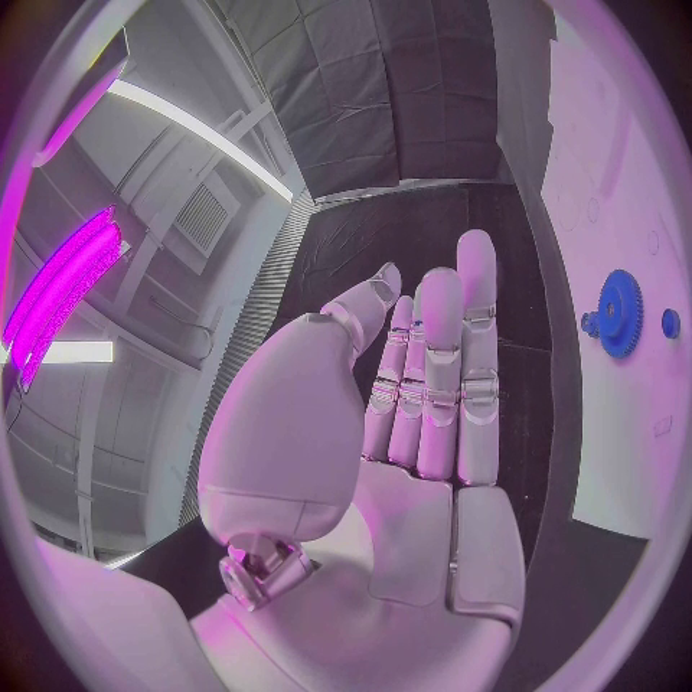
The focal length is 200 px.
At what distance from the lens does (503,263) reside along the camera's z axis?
2.108 feet

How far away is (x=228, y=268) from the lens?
155.0 cm

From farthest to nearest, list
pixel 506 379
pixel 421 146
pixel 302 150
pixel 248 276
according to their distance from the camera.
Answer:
pixel 248 276 → pixel 302 150 → pixel 421 146 → pixel 506 379

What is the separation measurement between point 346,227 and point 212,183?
4.500ft

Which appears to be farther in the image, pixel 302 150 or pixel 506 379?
pixel 302 150

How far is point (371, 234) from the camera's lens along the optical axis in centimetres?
100.6

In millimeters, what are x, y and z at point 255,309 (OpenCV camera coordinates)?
(-687, -228, 1338)

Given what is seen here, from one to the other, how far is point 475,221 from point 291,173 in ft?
6.687

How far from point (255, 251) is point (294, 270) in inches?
28.25

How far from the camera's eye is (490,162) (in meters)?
0.678

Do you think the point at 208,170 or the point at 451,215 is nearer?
the point at 451,215

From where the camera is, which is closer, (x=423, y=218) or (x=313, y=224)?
(x=423, y=218)

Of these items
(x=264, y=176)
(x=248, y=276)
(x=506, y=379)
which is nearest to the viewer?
(x=506, y=379)

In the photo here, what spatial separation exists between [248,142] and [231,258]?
1.141 m

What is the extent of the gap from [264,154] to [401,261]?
2.127 m

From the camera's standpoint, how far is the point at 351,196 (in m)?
1.191

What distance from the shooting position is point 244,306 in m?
1.441

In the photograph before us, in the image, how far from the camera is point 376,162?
921 mm

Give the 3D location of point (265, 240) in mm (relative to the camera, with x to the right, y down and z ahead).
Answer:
(-794, -824, 1665)

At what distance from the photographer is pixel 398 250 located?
35.11 inches

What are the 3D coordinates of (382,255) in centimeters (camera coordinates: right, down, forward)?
(16.6, -36.6, 92.4)

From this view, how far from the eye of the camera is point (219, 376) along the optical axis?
4.321ft

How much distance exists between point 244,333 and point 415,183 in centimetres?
140.3
